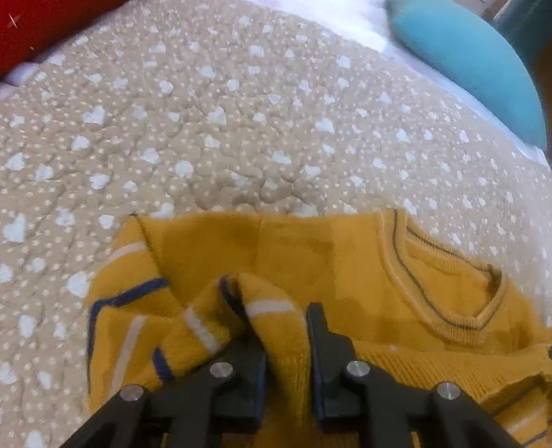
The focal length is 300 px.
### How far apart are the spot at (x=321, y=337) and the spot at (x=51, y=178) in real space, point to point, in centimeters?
17.3 cm.

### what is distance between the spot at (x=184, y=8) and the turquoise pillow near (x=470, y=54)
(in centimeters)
47.5 cm.

